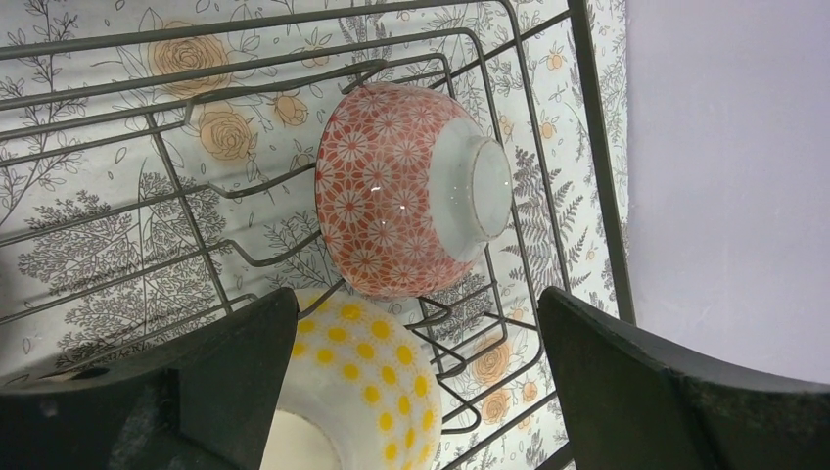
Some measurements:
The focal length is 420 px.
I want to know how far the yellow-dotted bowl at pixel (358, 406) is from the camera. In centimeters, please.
Looks like 16.6 cm.

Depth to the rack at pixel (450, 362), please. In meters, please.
Roughly 0.324 m.

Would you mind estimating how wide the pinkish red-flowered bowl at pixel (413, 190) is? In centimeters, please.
9.4 cm wide.

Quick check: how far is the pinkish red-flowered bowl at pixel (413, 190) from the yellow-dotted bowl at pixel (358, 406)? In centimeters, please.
Roughly 9.0 cm in a straight line.

